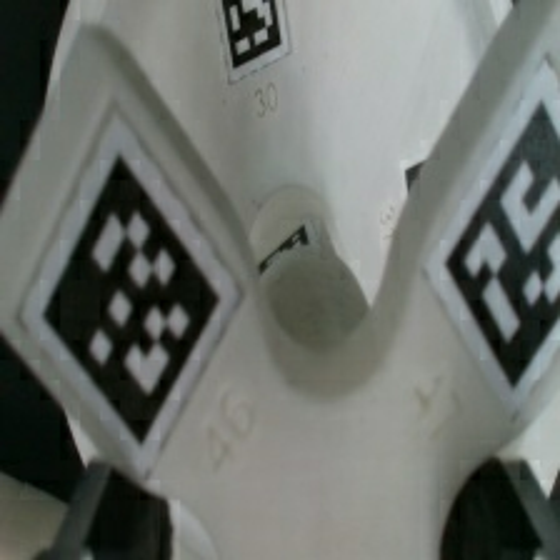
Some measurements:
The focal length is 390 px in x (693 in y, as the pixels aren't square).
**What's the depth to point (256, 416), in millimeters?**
64 millimeters.

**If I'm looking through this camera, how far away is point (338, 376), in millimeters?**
66 millimeters.

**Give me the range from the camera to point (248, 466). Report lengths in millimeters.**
66 millimeters.

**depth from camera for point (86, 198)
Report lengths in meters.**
0.058 meters.

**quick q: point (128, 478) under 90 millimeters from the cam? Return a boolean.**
True

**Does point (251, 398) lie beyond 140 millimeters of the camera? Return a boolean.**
False

